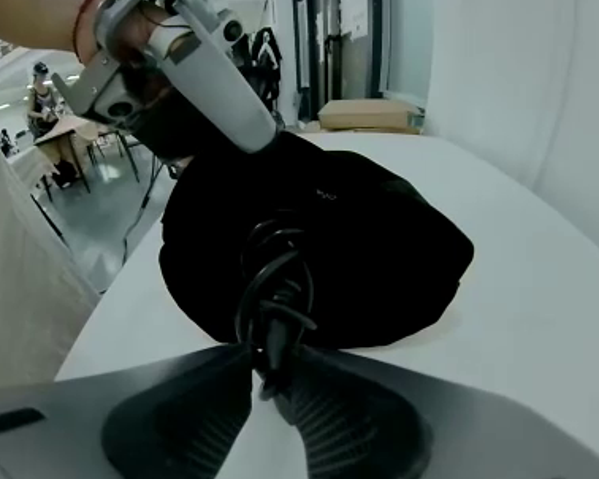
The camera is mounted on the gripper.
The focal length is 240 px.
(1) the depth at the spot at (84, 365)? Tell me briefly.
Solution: Depth: 13.4 centimetres.
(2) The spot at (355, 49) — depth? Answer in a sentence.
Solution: I'd say 156.1 centimetres.
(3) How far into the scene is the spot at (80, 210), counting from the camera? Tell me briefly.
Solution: Looks like 190.9 centimetres.
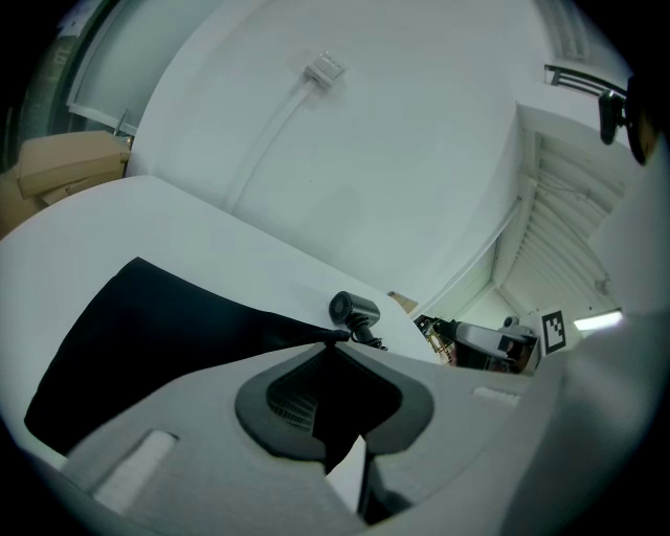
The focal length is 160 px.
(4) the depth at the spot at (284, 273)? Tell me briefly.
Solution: Depth: 38.3 centimetres.
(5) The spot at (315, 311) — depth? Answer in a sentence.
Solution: I'd say 34.6 centimetres.
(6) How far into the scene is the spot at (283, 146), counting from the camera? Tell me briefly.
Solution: Looks like 38.4 centimetres.
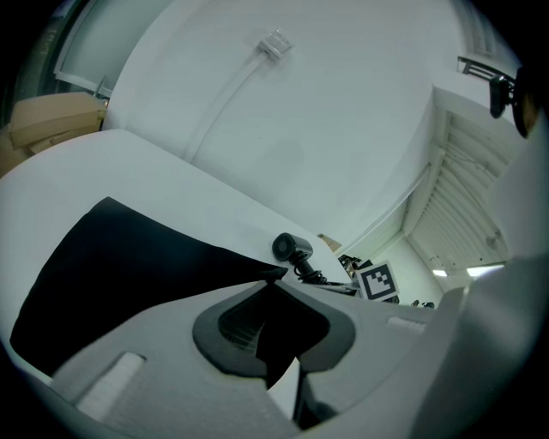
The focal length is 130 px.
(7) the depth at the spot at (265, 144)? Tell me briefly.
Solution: Depth: 47.2 centimetres.
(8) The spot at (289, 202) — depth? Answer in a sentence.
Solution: I'd say 71.2 centimetres.
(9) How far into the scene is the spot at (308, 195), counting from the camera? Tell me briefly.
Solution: Looks like 72.4 centimetres.
